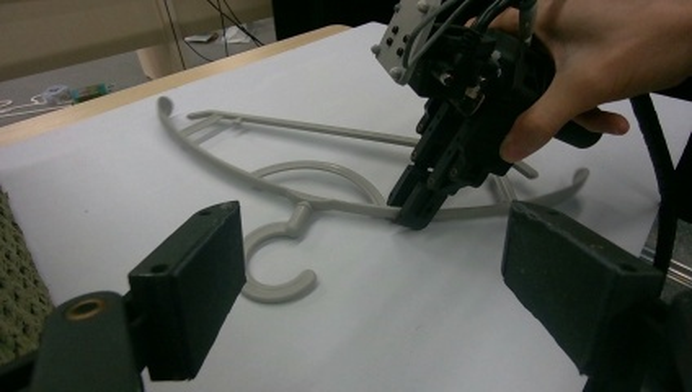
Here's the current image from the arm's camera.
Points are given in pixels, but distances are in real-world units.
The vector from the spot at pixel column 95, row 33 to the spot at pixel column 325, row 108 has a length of 1.42m.
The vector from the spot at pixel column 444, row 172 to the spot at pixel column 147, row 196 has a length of 0.24m.
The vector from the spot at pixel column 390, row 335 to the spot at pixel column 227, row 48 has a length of 2.11m.
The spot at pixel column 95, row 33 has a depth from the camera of 1.35m.
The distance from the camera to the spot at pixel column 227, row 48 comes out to 1.98m.
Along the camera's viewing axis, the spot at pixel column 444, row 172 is 0.22m out.
